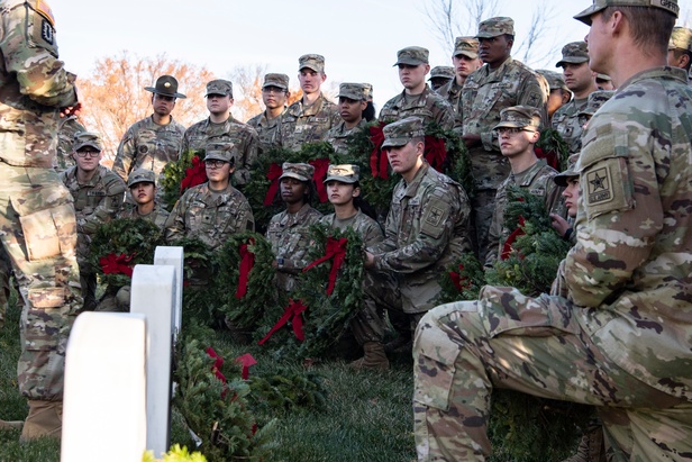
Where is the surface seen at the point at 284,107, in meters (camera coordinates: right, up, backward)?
(-0.92, 1.85, -13.08)

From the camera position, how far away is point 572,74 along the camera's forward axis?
8.50 metres

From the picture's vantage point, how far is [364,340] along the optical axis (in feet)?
26.9

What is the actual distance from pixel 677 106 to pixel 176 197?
7661mm

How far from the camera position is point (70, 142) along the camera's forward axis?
1230 cm

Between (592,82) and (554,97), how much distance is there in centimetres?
134

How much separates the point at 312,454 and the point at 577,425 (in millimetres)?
1658

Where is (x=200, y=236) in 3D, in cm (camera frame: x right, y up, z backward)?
(-159, -6, -962)

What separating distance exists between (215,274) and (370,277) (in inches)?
73.1

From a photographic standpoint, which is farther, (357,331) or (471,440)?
(357,331)

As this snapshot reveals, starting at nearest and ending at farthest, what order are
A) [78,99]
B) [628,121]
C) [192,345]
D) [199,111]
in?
[628,121], [192,345], [78,99], [199,111]

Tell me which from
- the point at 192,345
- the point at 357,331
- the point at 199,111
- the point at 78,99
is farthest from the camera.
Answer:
the point at 199,111

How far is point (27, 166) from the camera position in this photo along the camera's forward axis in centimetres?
497

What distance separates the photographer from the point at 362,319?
8.14 metres

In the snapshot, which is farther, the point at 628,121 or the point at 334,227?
the point at 334,227

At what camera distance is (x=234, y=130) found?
1106 centimetres

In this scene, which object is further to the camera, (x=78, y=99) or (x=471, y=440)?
(x=78, y=99)

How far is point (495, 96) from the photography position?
8788mm

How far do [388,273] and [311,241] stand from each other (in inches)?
38.4

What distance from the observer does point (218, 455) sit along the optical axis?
4.27 m

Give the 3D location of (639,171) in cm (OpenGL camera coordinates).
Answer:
(116, 24, -354)

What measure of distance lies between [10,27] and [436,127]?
4820 millimetres

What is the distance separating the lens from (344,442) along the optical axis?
224 inches
